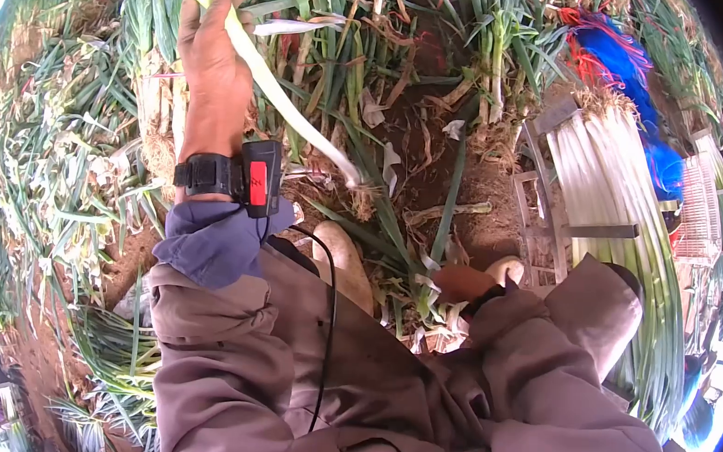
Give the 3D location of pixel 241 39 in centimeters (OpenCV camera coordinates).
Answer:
(-12.4, -20.8, 24.3)

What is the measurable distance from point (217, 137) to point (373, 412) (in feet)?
1.182

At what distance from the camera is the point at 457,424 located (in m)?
0.290

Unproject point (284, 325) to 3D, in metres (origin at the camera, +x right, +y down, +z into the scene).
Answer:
(-0.085, 0.110, 0.296)

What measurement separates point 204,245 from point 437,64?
2.980ft

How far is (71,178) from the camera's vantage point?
0.625 m

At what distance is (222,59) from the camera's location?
201 millimetres

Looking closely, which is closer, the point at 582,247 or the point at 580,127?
the point at 580,127

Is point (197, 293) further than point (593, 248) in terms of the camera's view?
No

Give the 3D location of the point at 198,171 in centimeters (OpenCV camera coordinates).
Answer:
(-13.7, -4.8, 21.0)

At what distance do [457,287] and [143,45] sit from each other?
94.2 cm

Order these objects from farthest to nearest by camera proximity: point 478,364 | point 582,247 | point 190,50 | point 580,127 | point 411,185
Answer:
point 411,185 > point 582,247 > point 580,127 > point 478,364 > point 190,50

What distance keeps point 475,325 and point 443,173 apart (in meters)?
0.486

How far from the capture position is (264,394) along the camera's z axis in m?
0.229

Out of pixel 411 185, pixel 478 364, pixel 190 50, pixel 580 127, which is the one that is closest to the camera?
pixel 190 50

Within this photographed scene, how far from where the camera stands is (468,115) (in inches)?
31.16

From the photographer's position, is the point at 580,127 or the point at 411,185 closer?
the point at 580,127

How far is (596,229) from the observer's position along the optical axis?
18.93 inches

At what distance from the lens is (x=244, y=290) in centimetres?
24.5

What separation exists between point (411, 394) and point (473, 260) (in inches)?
21.53

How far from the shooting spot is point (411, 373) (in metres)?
0.321

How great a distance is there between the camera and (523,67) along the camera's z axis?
797mm

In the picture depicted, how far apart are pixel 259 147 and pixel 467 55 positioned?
0.926m
